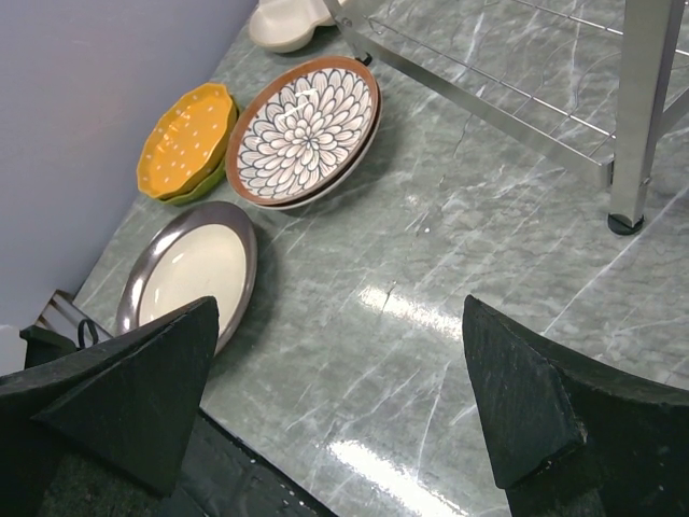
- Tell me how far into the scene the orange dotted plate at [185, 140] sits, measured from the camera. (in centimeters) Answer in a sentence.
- The distance from the camera to the orange dotted plate at [185, 140] is 64.3 cm.
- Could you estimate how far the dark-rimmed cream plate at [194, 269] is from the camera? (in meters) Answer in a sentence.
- Seen from the camera, the dark-rimmed cream plate at [194, 269] lies at a depth of 0.525 m.
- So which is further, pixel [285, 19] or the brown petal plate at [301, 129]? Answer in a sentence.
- Comparing pixel [285, 19] with the brown petal plate at [301, 129], the object at greater depth is pixel [285, 19].
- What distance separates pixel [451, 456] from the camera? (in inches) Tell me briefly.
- The z-distance from the camera to pixel [451, 456] is 12.4 in.
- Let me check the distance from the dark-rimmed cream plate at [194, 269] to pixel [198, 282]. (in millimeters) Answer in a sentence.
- The vector from the dark-rimmed cream plate at [194, 269] to pixel [198, 282] has a length of 22 mm.
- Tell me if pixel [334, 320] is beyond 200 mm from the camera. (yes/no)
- Yes
